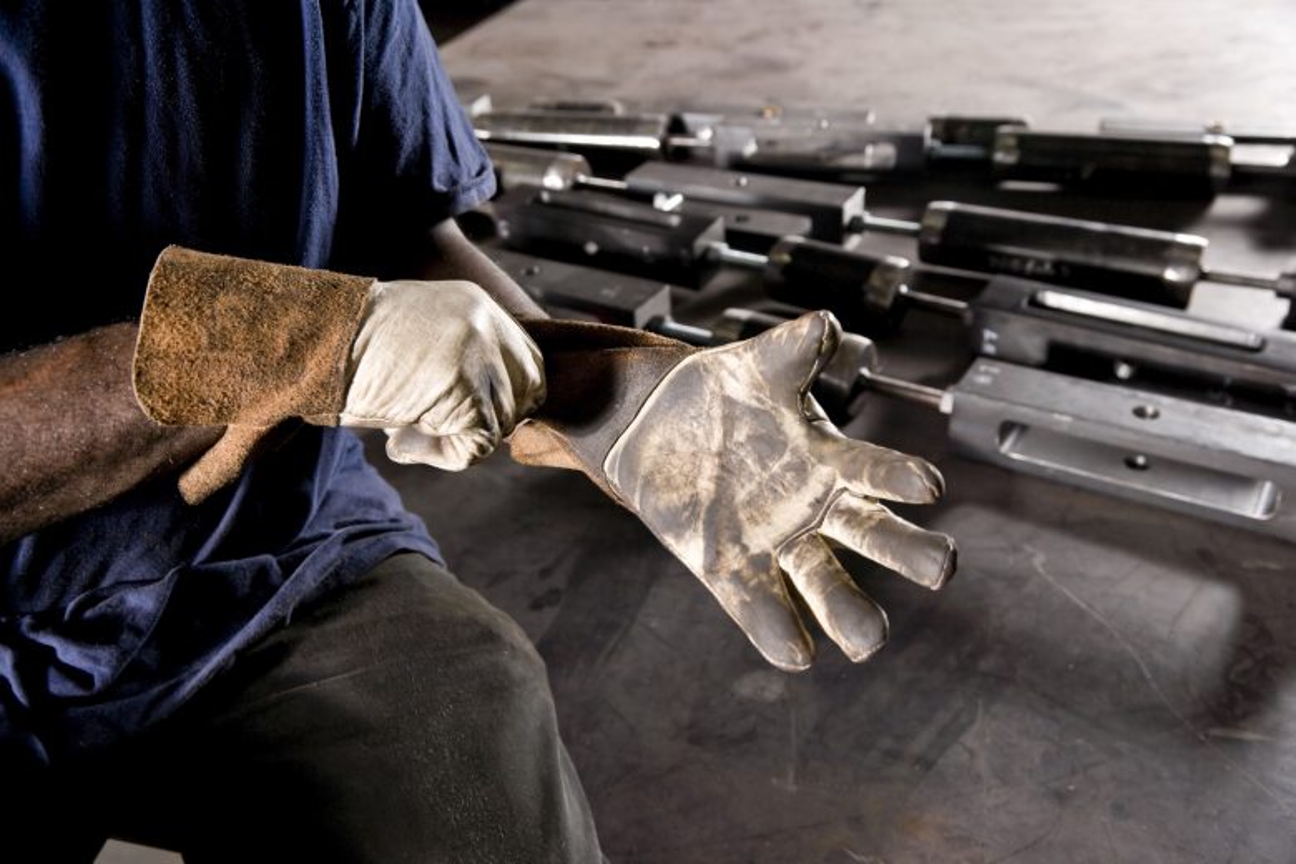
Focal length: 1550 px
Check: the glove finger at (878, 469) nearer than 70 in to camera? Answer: yes
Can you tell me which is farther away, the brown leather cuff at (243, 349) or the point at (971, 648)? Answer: point at (971, 648)
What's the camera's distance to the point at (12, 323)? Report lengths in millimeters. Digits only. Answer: 930
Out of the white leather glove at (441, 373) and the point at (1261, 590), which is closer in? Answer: white leather glove at (441, 373)
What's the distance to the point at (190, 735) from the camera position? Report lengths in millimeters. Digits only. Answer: 984
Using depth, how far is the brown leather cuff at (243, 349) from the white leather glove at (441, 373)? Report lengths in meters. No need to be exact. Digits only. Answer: 0.11
